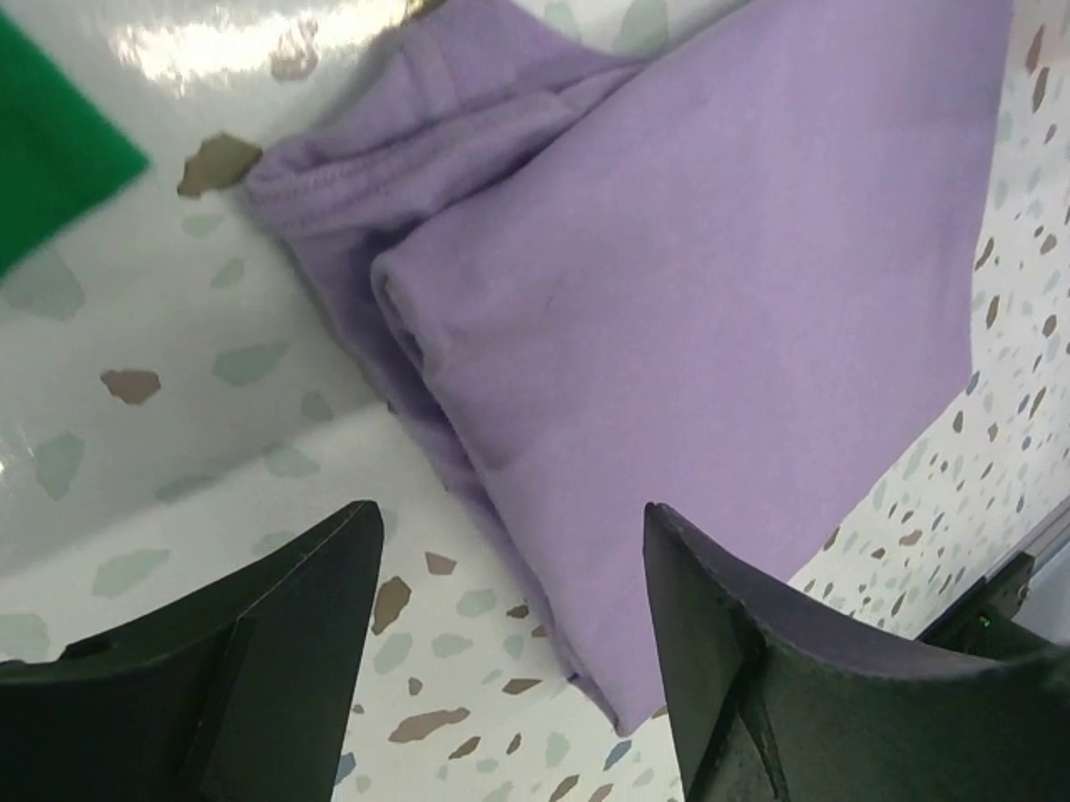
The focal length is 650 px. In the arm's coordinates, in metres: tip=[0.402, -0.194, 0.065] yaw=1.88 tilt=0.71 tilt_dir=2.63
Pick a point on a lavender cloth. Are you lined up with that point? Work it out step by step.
Lavender cloth: pixel (671, 279)
Going straight down, the gripper lands at: (429, 442)
Error right in the image ≈ 0.069 m
Error up in the image ≈ 0.043 m
Image right, in the arm's axes = (cos(yaw), sin(yaw)) = (cos(1.88), sin(1.88)) = (-0.304, 0.953)
Image up, in the arm's axes = (-sin(yaw), cos(yaw)) = (-0.953, -0.304)
Move = error right * image right + error up * image up = 0.069 * (-0.304, 0.953) + 0.043 * (-0.953, -0.304) = (-0.062, 0.053) m
Target = tip + move = (0.402, -0.194) + (-0.062, 0.053) = (0.340, -0.141) m
Length of the move = sqrt((-0.062)^2 + 0.053^2) = 0.082 m
Lined up (within 0.02 m)? 0.082 >= 0.02, so no
